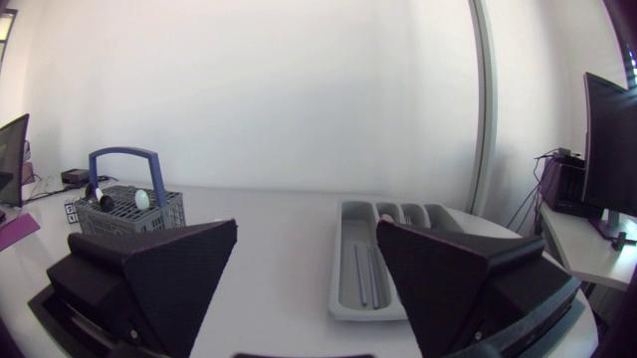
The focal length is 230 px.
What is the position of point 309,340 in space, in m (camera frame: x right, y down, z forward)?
(-0.001, 0.210, 0.217)

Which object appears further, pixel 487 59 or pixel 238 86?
pixel 238 86

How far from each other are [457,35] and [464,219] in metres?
0.751

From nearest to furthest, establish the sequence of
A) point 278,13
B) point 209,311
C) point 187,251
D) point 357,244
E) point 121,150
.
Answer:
point 187,251 → point 209,311 → point 121,150 → point 357,244 → point 278,13

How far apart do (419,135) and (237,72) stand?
710mm

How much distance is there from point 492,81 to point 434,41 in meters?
0.327

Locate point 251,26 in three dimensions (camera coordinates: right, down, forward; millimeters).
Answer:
(-214, -522, 698)

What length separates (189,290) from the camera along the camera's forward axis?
59 mm

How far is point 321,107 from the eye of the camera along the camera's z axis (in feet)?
2.496

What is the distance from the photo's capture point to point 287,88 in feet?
2.452

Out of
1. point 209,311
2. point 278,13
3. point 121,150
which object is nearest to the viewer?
point 209,311

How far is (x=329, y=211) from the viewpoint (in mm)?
634

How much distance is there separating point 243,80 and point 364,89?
16.97 inches

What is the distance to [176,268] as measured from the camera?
0.180ft

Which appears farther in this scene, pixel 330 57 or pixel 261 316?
pixel 330 57

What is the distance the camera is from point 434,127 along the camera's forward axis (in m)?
0.771

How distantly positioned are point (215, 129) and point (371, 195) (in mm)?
620

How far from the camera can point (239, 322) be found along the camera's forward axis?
23.7 centimetres

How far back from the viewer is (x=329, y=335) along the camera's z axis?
0.224m

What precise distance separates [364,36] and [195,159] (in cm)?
78.5

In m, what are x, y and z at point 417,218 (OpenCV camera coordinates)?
(0.266, 0.125, 0.504)

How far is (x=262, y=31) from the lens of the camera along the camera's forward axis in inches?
27.69

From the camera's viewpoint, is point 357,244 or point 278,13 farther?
point 278,13
